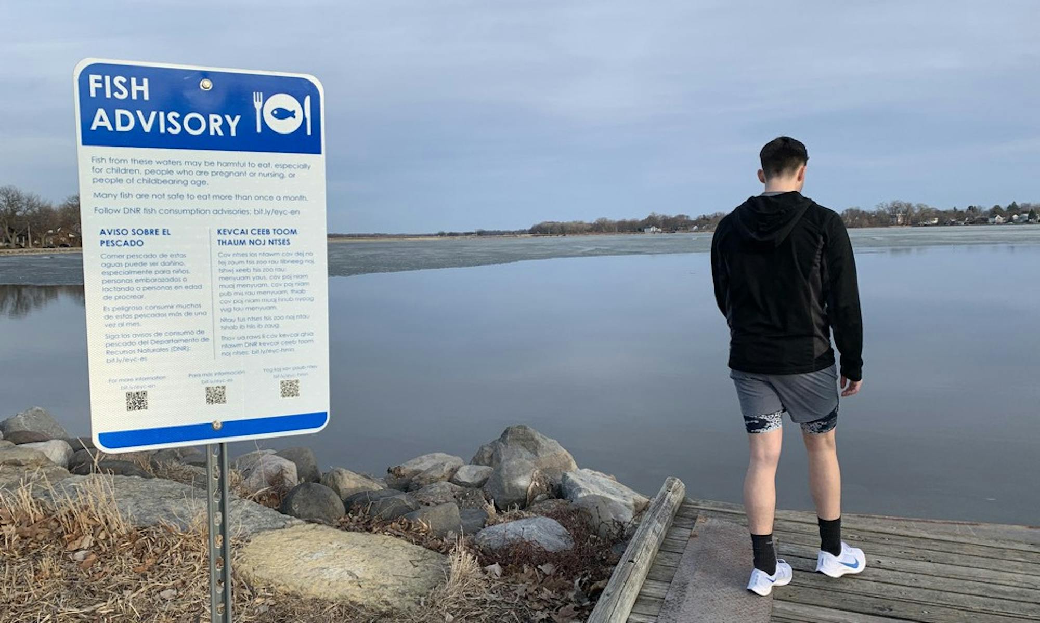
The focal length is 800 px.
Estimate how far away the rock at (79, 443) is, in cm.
780.9
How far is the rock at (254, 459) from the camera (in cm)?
708.2
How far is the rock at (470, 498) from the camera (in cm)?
678.1
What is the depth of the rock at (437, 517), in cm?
525.0
